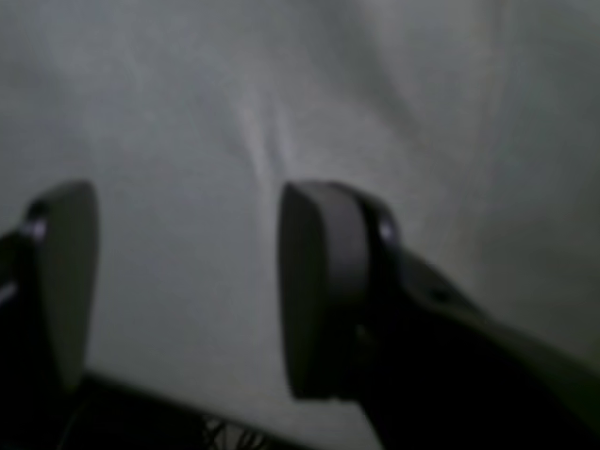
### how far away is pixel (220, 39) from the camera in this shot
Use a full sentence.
The distance from the camera to pixel (220, 39) comes out to 0.232 meters.

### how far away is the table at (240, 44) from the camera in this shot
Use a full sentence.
The distance from the camera to the table at (240, 44) comes out to 0.231 meters.

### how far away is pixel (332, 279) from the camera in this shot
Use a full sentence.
The distance from the camera to pixel (332, 279) comes out to 0.087 meters.

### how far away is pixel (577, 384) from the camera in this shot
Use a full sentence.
The distance from the camera to pixel (577, 384) comes out to 0.068 meters.

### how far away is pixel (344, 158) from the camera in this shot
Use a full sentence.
The distance from the camera to pixel (344, 158) comes out to 0.210 meters.

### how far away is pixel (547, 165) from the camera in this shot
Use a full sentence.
The distance from the camera to pixel (547, 165) comes out to 0.206 meters.

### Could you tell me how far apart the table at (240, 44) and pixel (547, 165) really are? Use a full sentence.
Between the table at (240, 44) and pixel (547, 165), the distance is 0.130 meters.

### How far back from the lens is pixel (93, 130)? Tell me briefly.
The distance from the camera to pixel (93, 130) is 0.218 meters.

